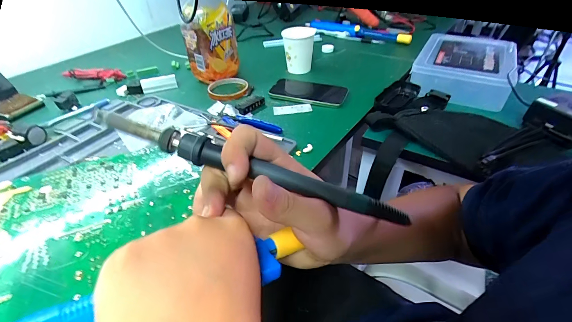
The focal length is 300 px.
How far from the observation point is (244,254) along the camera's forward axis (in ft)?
0.518

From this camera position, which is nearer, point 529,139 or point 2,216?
point 2,216

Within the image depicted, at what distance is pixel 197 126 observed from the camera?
1.491 feet

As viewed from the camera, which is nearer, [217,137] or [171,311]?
[171,311]

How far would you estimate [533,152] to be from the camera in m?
0.432

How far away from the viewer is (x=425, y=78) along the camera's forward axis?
1.859ft

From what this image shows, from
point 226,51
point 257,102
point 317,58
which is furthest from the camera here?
point 317,58

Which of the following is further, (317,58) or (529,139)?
(317,58)

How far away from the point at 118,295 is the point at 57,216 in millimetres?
233

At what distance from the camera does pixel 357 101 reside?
577 mm

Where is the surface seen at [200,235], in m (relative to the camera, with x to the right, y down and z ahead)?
(-0.044, 0.038, 0.152)

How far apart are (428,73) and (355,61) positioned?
0.237 m

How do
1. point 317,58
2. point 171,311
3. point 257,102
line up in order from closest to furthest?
1. point 171,311
2. point 257,102
3. point 317,58

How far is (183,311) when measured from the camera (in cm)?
13.4

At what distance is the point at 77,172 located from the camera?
357 millimetres

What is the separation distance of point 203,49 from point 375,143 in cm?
38.9

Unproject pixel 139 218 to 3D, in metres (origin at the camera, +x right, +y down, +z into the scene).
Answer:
(-0.153, 0.060, 0.308)

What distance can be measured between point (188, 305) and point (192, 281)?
0.034 ft

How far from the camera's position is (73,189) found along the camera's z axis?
1.097ft

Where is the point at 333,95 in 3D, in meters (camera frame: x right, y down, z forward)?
(0.103, -0.141, 0.639)

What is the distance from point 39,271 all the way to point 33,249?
0.028m

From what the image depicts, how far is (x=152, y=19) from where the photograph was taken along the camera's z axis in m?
0.947

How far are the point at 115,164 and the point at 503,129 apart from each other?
58.9 centimetres
